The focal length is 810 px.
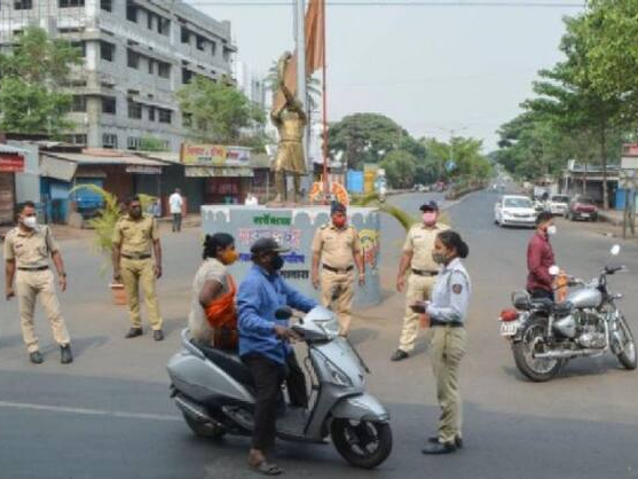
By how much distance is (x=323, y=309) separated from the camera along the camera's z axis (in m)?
5.23

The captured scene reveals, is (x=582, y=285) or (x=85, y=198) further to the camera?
(x=85, y=198)

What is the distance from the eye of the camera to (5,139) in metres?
30.4

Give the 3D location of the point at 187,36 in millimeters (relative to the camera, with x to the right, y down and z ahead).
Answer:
(-10255, -15840, 63325)

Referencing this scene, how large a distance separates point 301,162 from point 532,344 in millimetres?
7038

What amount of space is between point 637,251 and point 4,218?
2124cm

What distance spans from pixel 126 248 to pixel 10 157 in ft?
61.2

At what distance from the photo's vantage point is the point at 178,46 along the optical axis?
61052 millimetres

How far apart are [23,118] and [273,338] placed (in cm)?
3765

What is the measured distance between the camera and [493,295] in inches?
560

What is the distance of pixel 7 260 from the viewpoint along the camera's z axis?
8.59 metres

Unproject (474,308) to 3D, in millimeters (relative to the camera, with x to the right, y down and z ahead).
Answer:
(2455, 1092, 12676)

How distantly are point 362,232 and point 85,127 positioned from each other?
40552mm

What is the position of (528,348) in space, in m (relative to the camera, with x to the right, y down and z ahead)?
(2.02, 1.06, 7.75)

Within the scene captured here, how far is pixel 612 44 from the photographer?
2127 centimetres

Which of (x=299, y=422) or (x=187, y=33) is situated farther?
(x=187, y=33)

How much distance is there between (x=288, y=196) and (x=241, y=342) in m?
9.74

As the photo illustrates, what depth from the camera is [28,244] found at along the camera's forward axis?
336 inches

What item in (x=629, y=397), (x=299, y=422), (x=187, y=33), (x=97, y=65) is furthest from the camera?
(x=187, y=33)

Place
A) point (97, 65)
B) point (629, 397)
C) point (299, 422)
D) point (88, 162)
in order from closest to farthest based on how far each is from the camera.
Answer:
point (299, 422) < point (629, 397) < point (88, 162) < point (97, 65)

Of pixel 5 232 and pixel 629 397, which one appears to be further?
pixel 5 232

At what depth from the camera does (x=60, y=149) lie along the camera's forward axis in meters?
34.3

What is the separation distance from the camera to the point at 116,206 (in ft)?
45.8
